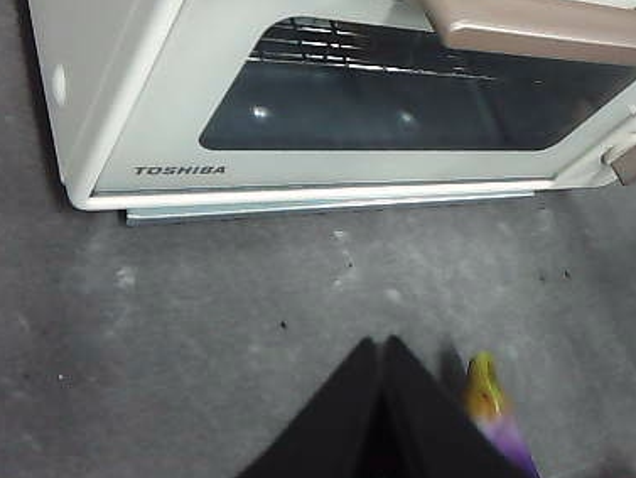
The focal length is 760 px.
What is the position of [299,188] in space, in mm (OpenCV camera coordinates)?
(-9, -26, 390)

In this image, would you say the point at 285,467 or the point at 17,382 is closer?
the point at 285,467

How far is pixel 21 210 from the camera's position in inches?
14.06

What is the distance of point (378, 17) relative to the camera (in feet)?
0.887

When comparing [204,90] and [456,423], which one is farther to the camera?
[204,90]

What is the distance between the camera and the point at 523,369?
44.5 centimetres

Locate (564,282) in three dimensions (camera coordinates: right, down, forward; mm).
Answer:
(162, 29, 496)

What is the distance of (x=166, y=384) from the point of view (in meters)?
0.349

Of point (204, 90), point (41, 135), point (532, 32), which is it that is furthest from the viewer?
point (41, 135)

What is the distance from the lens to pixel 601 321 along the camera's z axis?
494mm

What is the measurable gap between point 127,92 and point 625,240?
0.403 metres

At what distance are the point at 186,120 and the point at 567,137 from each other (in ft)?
0.784

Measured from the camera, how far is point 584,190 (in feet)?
1.821

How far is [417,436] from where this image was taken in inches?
3.48

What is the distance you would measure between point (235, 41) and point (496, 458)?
208 millimetres

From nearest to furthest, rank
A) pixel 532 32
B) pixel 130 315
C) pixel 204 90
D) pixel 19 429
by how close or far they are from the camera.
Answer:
pixel 532 32 → pixel 204 90 → pixel 19 429 → pixel 130 315

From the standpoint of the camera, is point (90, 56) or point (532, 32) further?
point (90, 56)

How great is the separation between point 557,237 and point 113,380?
0.311 metres

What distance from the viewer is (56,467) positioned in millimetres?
315

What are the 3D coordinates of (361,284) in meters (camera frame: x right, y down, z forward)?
(0.024, 0.025, 0.423)

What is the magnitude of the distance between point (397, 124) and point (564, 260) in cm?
15.3

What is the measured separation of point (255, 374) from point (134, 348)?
0.057m

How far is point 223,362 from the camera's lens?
0.366 metres
